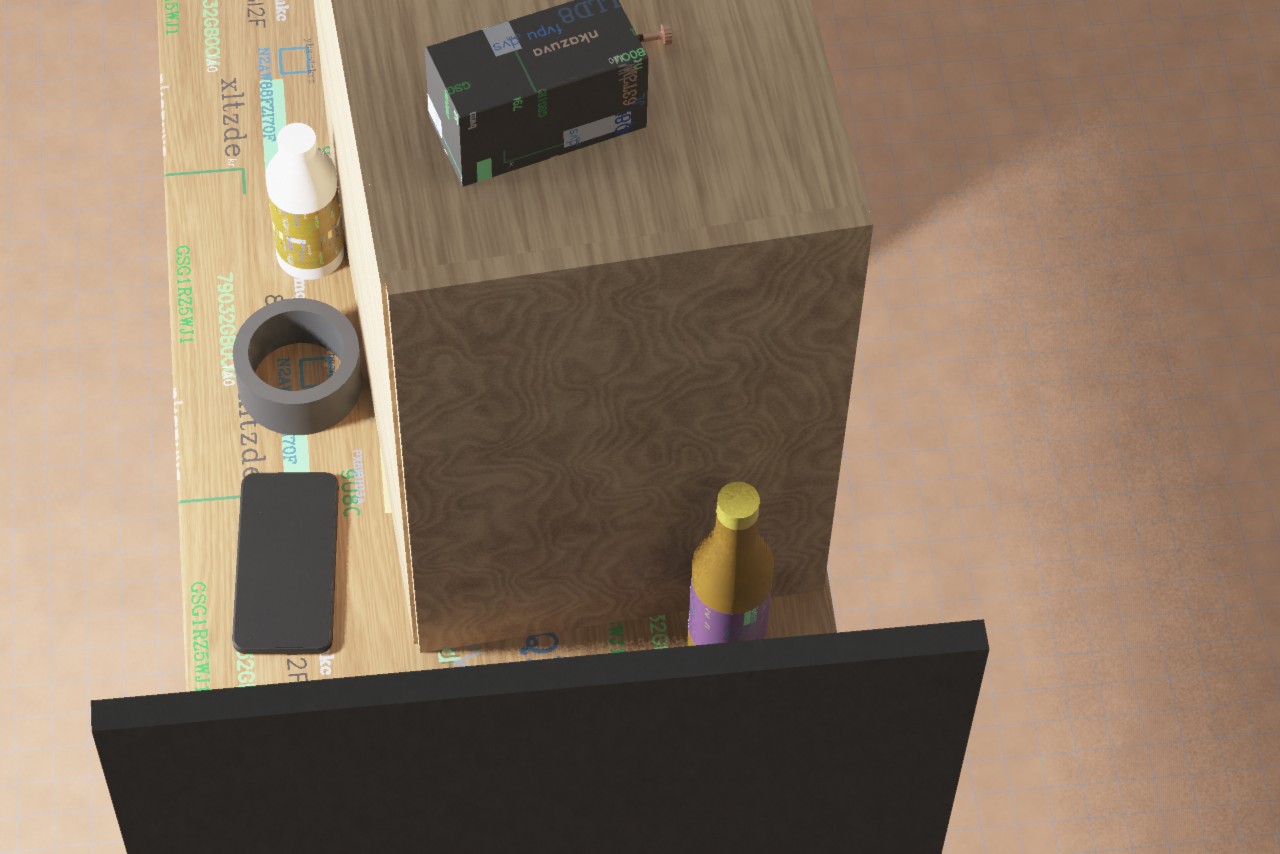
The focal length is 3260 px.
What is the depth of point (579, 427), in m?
2.26
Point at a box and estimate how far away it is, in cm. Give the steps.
Pixel: (536, 87)
Edge pixels: (431, 121), (644, 51)
Apparent size = sqrt((644 - 431)^2 + (121 - 51)^2) = 224 px
Actual size ≈ 14.8 cm
Depth = focal length * actual size / apparent size = 3260 * 14.8 / 224 = 215.4 cm
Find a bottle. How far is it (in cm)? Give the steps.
Pixel: (731, 573)
Edge pixels: (692, 562), (773, 567)
Apparent size = sqrt((773 - 692)^2 + (567 - 562)^2) = 81 px
Actual size ≈ 5.9 cm
Depth = focal length * actual size / apparent size = 3260 * 5.9 / 81 = 237.5 cm
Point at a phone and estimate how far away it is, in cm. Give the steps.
Pixel: (286, 563)
Edge pixels: (236, 561), (335, 565)
Apparent size = sqrt((335 - 236)^2 + (565 - 561)^2) = 99 px
Actual size ≈ 7.7 cm
Depth = focal length * actual size / apparent size = 3260 * 7.7 / 99 = 253.6 cm
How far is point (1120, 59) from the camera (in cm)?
393.5
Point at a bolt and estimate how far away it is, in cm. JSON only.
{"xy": [658, 35], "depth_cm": 218.0}
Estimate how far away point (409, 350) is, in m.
2.14
